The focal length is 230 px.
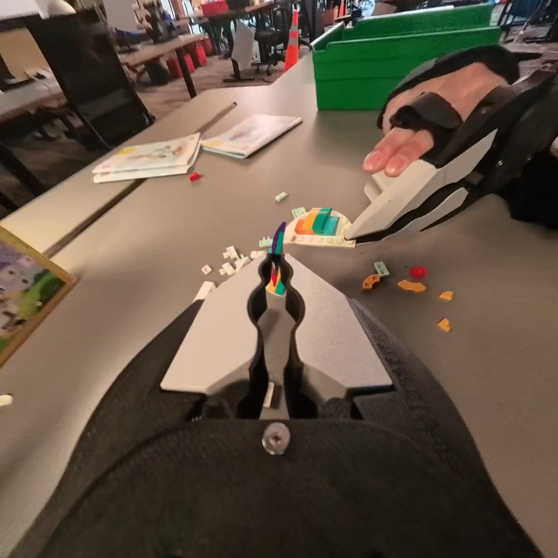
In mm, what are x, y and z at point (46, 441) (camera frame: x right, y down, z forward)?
(-167, 116, 168)

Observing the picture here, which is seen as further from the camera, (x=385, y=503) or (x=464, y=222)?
(x=464, y=222)

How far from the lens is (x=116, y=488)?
4.3 centimetres

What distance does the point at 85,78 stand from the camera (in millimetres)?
1484

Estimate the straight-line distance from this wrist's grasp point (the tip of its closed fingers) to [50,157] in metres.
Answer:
3.990

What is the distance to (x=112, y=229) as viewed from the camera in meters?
0.321

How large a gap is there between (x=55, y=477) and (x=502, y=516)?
235 mm

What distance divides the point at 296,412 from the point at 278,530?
0.132 m

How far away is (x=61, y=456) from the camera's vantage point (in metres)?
0.161

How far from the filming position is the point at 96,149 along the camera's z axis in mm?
1712

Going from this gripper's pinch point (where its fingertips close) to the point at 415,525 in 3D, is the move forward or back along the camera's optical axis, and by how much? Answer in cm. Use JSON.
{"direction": "back", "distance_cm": 11.3}

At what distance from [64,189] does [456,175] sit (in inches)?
22.26

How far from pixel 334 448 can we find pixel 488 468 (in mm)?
153

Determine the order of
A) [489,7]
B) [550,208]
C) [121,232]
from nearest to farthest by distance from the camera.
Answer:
[550,208], [121,232], [489,7]

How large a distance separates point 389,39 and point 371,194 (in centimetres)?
36.5

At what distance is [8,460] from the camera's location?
16.3cm

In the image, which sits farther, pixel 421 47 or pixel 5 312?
pixel 421 47

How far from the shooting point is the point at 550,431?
0.454ft

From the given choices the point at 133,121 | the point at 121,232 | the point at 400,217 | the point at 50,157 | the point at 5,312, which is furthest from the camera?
the point at 50,157

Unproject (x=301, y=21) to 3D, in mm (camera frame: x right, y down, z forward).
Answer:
(331, -3774, 3437)

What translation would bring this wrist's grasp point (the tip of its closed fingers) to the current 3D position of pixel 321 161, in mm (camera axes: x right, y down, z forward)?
(66, -168, 213)

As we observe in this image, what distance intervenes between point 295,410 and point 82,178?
0.539 meters

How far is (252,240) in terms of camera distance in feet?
0.898

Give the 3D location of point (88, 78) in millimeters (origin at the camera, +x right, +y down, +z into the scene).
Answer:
(-1217, -1282, 1497)

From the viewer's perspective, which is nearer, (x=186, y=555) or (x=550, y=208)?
(x=186, y=555)

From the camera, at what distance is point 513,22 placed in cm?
334.5

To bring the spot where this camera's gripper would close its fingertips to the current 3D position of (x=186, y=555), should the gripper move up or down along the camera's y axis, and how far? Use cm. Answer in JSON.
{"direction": "down", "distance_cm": 5.8}
